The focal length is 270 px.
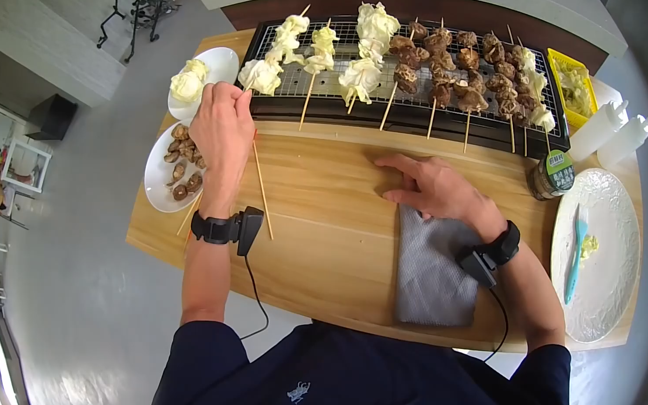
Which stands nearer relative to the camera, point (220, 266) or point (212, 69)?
point (220, 266)

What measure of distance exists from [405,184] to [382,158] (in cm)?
5.1

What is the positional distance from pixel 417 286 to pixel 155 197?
0.518 m

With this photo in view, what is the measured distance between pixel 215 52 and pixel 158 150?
26.3cm

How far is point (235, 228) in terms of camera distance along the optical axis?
0.359m

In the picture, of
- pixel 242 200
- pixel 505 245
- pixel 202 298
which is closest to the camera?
pixel 505 245

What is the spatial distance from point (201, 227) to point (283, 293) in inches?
6.70

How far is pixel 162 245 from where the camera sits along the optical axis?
1.583ft

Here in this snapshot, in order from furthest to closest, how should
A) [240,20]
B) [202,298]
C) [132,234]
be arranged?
1. [240,20]
2. [132,234]
3. [202,298]

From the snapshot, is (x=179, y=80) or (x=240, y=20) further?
(x=240, y=20)

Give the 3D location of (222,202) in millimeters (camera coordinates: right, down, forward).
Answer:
(-130, 0, 330)

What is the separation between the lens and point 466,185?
318 millimetres

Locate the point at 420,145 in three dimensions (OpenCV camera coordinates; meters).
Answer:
(0.163, -0.093, 0.422)

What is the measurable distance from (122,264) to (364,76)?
6.440 ft

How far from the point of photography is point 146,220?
1.648 feet

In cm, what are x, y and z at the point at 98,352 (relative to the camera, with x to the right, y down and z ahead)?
(-181.2, 128.3, 136.9)

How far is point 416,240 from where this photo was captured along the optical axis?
1.234ft

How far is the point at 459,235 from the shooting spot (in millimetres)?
368

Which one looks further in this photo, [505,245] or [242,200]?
[242,200]

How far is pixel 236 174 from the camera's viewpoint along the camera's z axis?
13.05 inches

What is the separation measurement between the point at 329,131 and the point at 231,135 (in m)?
0.195

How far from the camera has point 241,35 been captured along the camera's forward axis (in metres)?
0.577

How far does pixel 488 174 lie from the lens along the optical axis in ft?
1.227
